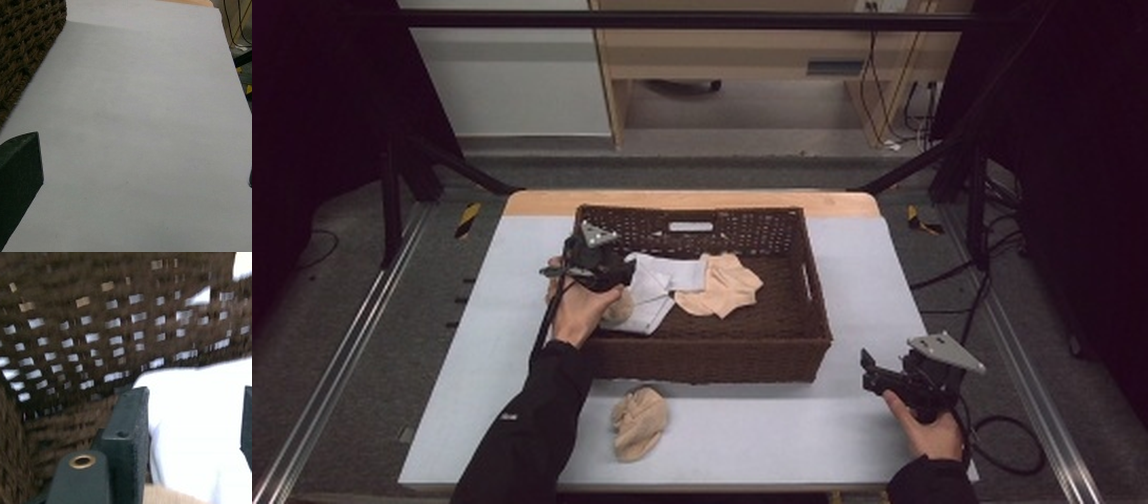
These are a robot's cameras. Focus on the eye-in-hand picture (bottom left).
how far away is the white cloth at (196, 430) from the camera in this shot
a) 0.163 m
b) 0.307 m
a) 0.163 m
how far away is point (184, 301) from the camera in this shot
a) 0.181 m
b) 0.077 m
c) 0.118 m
a) 0.181 m
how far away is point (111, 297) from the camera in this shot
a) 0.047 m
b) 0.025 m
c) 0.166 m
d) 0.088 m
c) 0.166 m
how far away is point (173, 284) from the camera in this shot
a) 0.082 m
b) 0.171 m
b) 0.171 m
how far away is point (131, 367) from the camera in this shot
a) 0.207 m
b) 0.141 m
a) 0.207 m
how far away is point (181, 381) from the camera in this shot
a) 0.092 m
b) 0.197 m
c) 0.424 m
b) 0.197 m
